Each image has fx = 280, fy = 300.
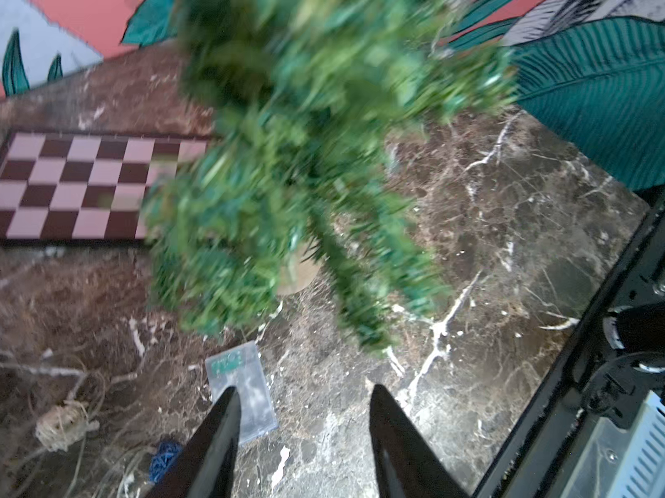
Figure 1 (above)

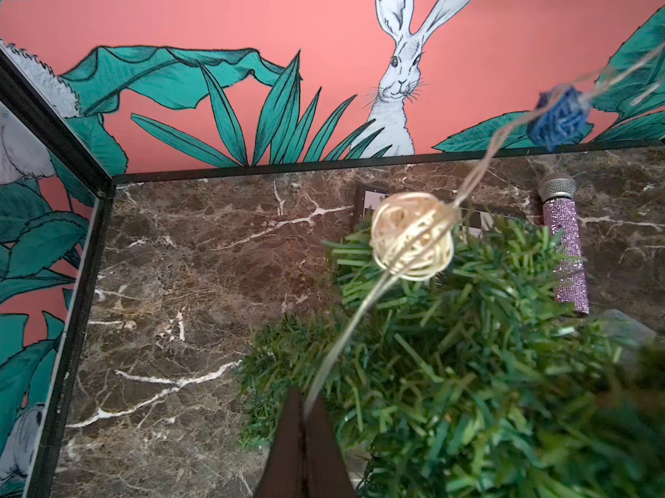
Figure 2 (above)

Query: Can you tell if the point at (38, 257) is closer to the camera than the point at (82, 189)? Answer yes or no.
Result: yes
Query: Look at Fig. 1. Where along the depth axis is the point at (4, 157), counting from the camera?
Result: 11.2in
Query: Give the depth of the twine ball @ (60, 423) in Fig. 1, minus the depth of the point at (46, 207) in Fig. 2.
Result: -6.2in
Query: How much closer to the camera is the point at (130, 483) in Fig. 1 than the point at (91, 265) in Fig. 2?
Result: 7.3in
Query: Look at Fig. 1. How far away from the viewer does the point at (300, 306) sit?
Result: 12.7in
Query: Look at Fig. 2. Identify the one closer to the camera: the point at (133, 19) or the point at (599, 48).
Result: the point at (133, 19)
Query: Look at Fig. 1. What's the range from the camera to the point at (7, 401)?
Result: 9.1in
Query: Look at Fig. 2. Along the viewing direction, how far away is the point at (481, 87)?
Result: 19.5in
